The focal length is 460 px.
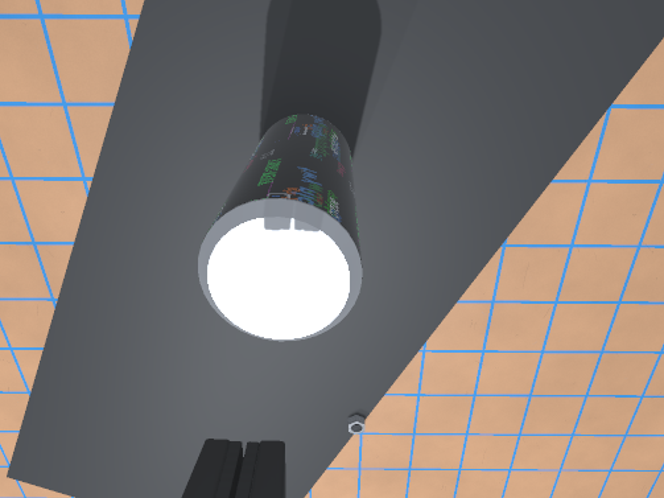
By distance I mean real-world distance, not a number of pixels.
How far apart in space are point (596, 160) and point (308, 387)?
24.3cm

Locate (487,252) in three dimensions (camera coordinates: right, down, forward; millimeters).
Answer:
(98, 3, 291)

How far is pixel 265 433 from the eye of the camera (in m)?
0.367

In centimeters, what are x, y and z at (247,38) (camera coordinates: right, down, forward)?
(-4.3, -10.7, 23.6)

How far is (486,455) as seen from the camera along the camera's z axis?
0.379 metres

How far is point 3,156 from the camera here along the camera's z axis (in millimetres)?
267

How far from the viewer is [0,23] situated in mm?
236

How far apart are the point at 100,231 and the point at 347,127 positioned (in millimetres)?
165

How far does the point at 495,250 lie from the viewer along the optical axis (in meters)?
0.290

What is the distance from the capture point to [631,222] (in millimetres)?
282

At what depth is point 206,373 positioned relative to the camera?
33.8 cm

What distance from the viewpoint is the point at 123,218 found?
28.2 centimetres

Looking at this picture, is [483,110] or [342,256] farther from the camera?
[483,110]

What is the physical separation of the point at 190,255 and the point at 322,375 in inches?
5.11

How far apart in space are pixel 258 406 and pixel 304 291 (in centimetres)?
23.7

